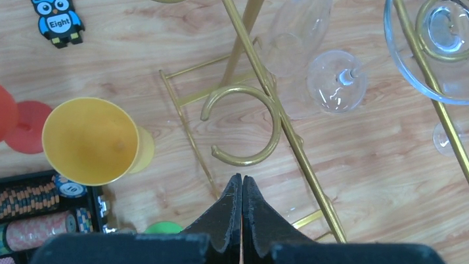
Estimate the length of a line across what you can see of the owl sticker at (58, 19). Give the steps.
Physical size ≈ 5.3 cm
Endpoints: (38, 25), (77, 14)
Size in the image = sqrt((77 - 38)^2 + (25 - 14)^2) = 41 px
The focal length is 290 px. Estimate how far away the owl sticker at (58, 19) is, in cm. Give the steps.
Depth = focal length * physical size / size in the image = 290 * 5.3 / 41 = 37.5 cm
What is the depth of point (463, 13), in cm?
13.5
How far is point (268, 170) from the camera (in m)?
0.464
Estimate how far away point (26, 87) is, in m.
0.400
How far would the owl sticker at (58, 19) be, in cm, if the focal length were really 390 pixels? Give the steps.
Depth = focal length * physical size / size in the image = 390 * 5.3 / 41 = 50.4 cm
